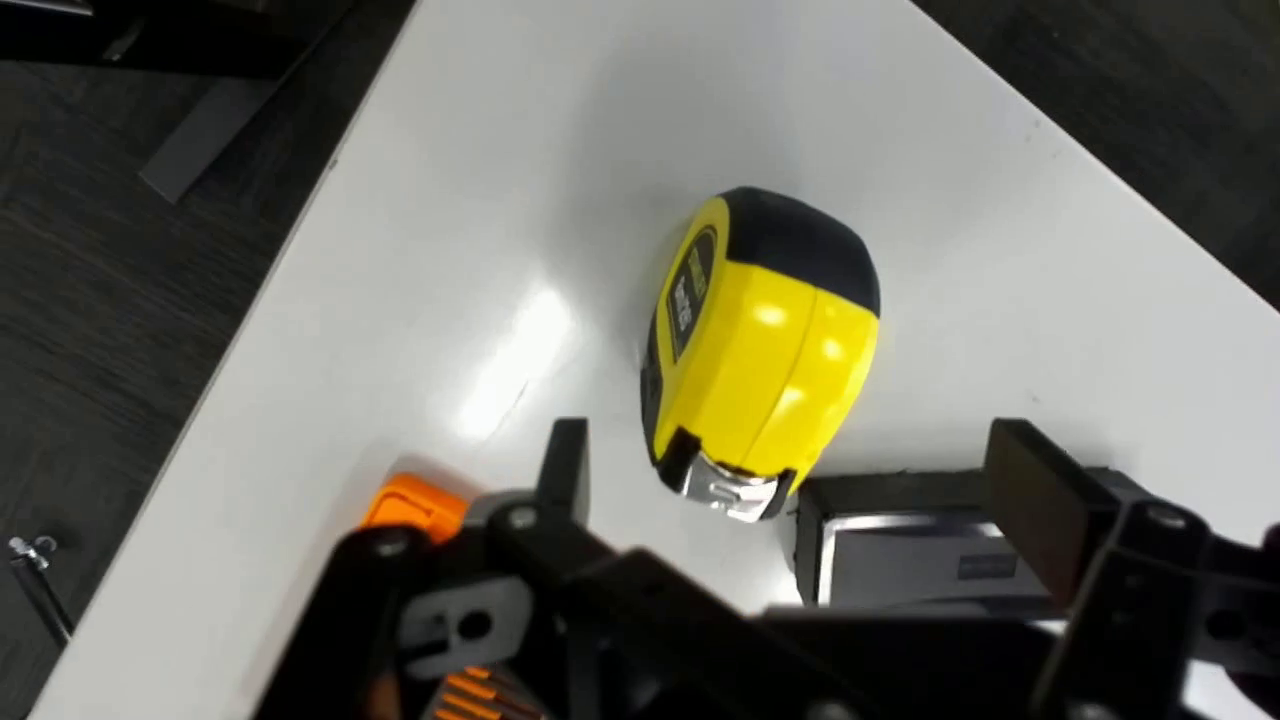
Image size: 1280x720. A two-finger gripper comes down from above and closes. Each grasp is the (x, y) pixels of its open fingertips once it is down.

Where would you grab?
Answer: [[624, 288], [874, 404]]

